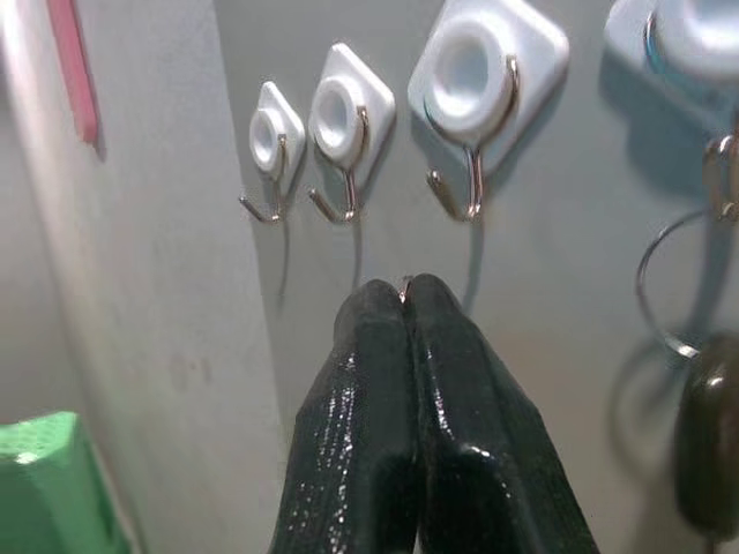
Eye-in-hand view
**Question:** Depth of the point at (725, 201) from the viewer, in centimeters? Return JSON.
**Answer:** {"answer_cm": 9}

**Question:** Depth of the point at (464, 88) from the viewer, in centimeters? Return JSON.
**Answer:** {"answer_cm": 13}

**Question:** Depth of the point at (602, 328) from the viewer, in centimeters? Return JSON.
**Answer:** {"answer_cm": 11}

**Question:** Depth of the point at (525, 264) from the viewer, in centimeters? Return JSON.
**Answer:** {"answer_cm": 13}

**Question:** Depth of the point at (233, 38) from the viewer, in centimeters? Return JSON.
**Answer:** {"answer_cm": 24}

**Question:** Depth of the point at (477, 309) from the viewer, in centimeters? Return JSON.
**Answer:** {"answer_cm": 15}

